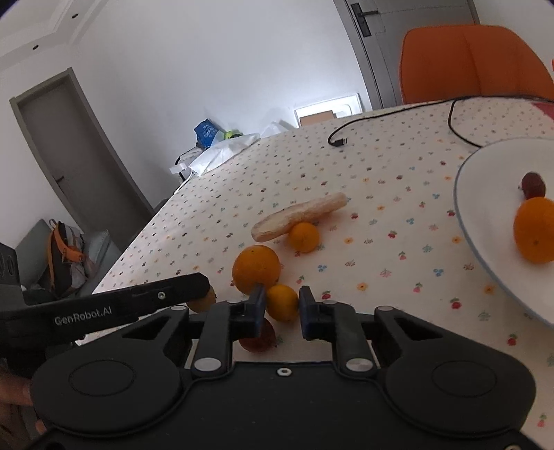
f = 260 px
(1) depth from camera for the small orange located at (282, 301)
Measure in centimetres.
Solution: Looks like 13.1 centimetres.
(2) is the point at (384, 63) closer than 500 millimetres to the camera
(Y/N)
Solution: N
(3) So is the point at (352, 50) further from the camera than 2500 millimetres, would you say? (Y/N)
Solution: N
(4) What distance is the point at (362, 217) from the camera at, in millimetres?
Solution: 224 millimetres or so.
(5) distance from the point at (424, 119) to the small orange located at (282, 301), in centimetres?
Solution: The distance is about 37.5 centimetres.
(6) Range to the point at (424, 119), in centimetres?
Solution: 34.2 centimetres.
